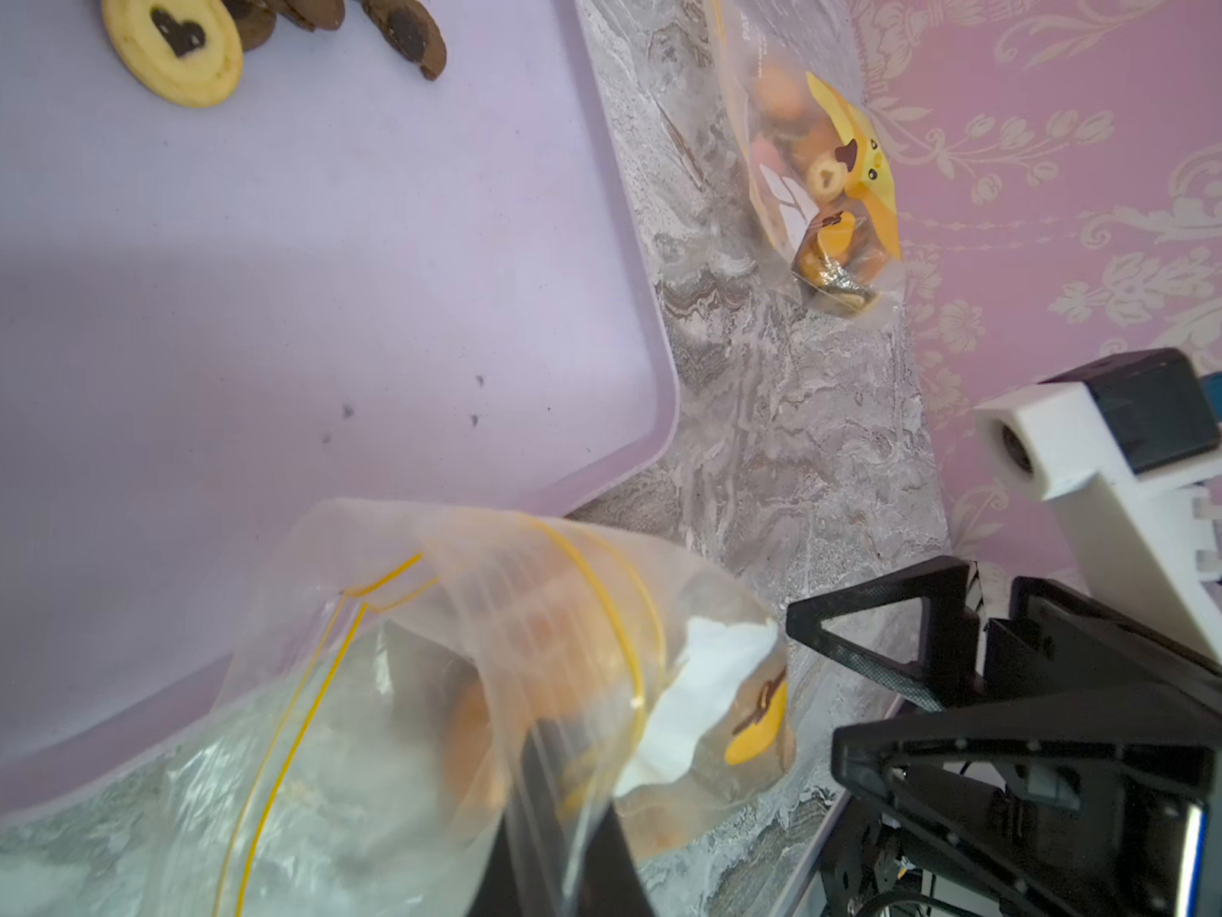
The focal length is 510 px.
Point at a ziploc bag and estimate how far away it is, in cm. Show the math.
Pixel: (822, 189)
Opposite edges: (781, 40), (855, 313)
Size in the image = √((855 - 781)² + (313 - 40)²) = 283 px
Real size ≈ 19.5 cm
Depth = focal length · real size / size in the image = 510 · 19.5 / 283 = 35.1 cm
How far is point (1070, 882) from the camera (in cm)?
13.4
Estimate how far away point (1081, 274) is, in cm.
46.3
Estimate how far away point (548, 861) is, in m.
0.063
